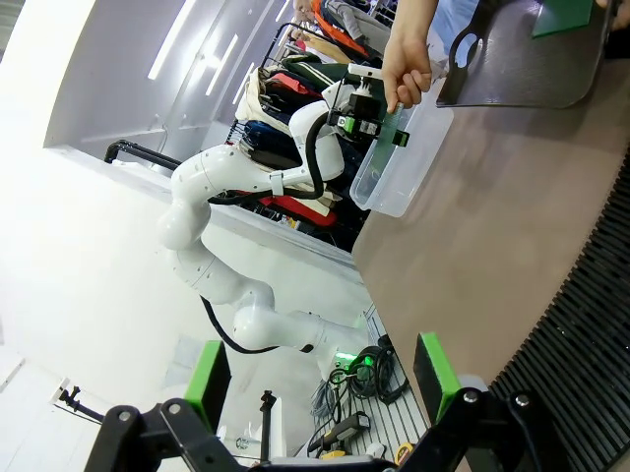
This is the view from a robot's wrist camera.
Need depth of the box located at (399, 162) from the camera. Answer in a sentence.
The camera depth at the box located at (399, 162) is 0.76 meters.
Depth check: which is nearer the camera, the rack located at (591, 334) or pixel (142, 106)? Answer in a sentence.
Between the rack located at (591, 334) and pixel (142, 106), the one closer to the camera is the rack located at (591, 334).
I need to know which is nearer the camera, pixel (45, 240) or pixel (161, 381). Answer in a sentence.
Checking pixel (45, 240) against pixel (161, 381), the one with less depth is pixel (45, 240).
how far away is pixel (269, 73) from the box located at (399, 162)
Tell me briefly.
Straight-line distance, the box located at (399, 162) to pixel (269, 73): 1.46 meters.
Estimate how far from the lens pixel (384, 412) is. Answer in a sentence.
The distance from the camera to pixel (384, 412) is 0.78 meters.
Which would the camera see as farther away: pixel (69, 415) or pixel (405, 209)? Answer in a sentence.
Checking pixel (69, 415) against pixel (405, 209), the farther from the camera turns out to be pixel (69, 415).
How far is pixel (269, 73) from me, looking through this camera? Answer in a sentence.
The distance from the camera to pixel (269, 73) is 1.88 meters.
